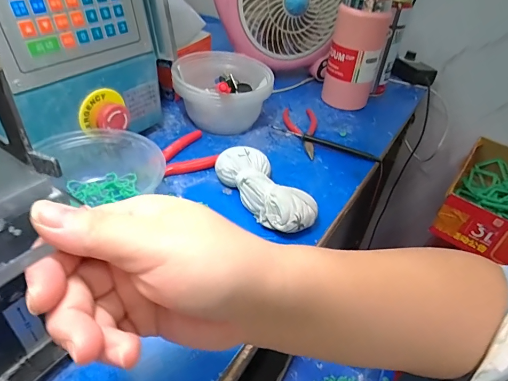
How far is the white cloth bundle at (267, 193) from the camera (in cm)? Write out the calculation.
Endpoints: (221, 152), (307, 228)
True size: about 12.6 cm
Size in the image = sqrt((307 - 221)^2 + (228 - 152)^2) = 115 px
Focal length: about 360 px
Distance = focal length * true size / size in the image = 360 * 12.6 / 115 = 39.4 cm
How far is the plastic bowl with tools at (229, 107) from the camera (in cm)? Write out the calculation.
Endpoints: (172, 85), (274, 85)
True size: about 14.7 cm
Size in the image = 274 - 172 = 102 px
Distance = focal length * true size / size in the image = 360 * 14.7 / 102 = 51.9 cm
